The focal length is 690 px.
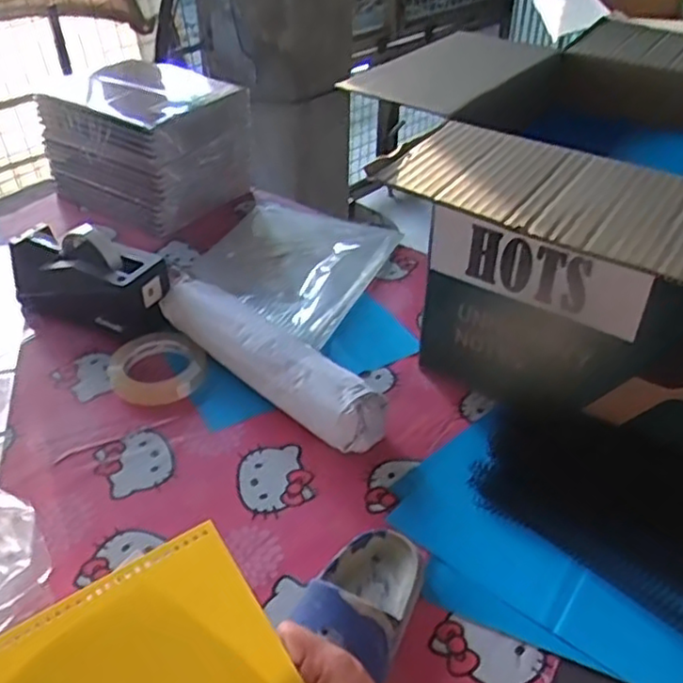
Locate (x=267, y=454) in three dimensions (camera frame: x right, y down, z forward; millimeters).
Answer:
(-76, 116, 708)

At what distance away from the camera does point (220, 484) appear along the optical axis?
67.4cm

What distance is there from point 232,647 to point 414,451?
0.328 metres

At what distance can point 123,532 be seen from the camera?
0.625 metres

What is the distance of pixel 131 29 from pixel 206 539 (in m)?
1.883

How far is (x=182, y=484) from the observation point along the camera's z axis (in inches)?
26.50

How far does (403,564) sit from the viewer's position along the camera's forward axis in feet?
1.877

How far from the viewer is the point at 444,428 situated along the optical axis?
28.49 inches

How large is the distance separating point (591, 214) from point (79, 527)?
1.681 feet

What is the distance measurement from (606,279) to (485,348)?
17.1 cm

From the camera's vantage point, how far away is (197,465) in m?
0.696

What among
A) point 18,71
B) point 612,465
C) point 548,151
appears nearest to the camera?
point 548,151

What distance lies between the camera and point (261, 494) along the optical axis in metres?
0.667

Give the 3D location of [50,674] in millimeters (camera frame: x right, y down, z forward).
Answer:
(-171, 195, 405)

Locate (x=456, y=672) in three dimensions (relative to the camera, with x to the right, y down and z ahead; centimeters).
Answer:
(8.8, 25.2, 52.6)

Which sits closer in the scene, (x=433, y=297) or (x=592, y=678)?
(x=592, y=678)

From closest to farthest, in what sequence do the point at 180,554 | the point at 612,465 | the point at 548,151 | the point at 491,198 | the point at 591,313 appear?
the point at 180,554 → the point at 491,198 → the point at 548,151 → the point at 591,313 → the point at 612,465

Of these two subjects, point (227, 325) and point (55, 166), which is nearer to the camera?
point (227, 325)

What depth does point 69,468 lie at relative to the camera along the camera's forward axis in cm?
69.1

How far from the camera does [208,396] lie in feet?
2.545

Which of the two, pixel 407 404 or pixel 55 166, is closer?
pixel 407 404

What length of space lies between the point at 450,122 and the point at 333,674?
0.453 m

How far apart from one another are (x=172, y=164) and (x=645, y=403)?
72.1 centimetres
